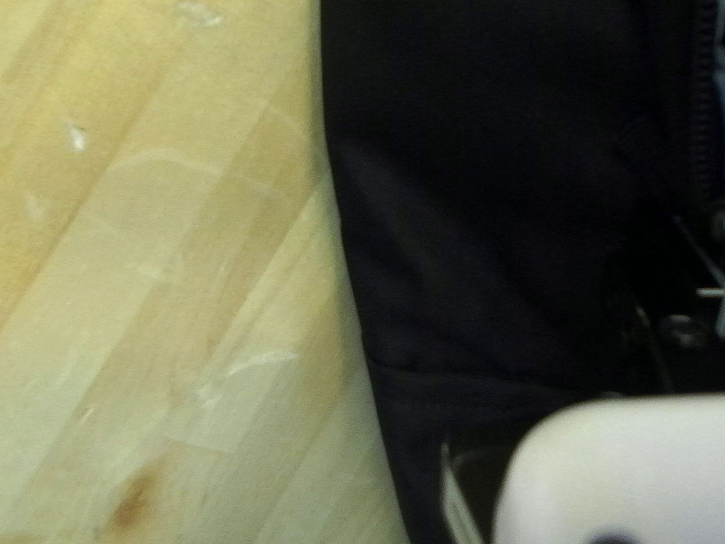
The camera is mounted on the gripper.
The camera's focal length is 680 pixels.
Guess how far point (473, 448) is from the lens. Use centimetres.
approx. 10.9 cm
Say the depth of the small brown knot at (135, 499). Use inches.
approx. 8.7 in
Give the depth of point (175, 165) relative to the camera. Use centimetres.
approx. 19.1 cm
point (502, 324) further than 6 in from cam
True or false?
true
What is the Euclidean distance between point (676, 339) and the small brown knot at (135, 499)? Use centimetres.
approx. 17.4 cm
